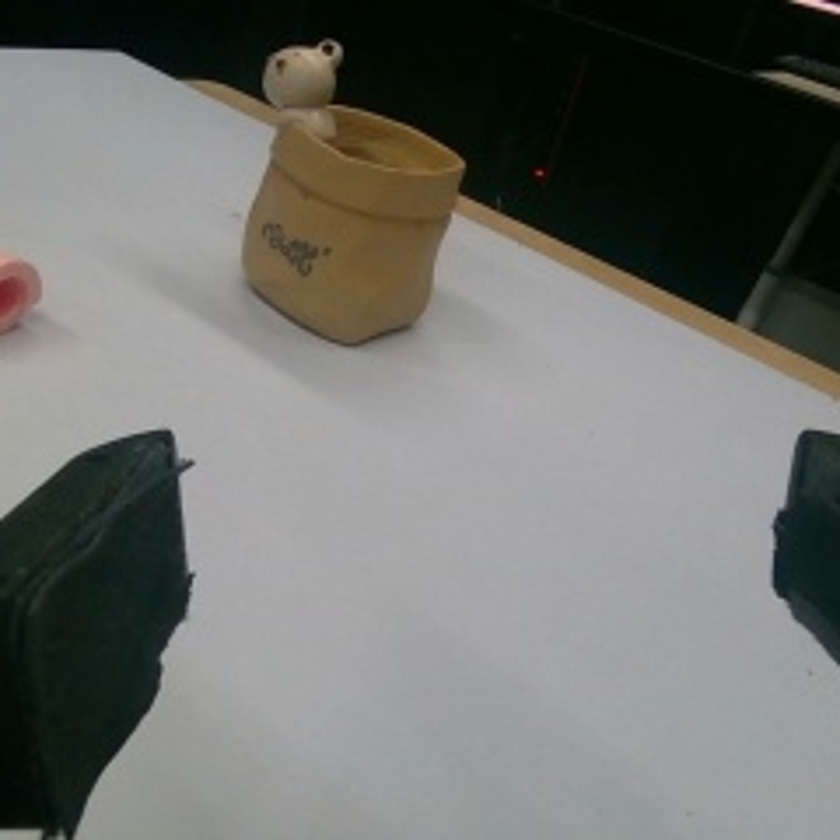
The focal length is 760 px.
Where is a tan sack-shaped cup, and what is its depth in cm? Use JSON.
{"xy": [355, 201], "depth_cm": 28.4}
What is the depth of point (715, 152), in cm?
158.5
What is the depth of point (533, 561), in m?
0.236
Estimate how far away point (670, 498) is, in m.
0.283
